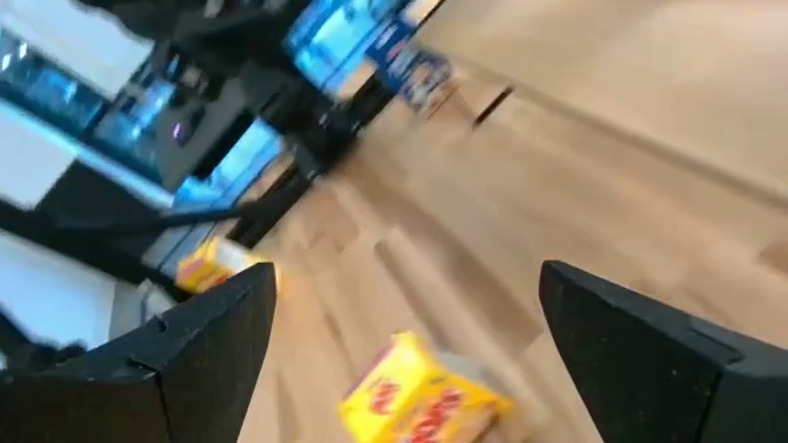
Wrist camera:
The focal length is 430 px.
To center on the yellow box located at (414, 403), the arm must translate right.
The yellow box located at (414, 403) sits 28.0 centimeters from the camera.
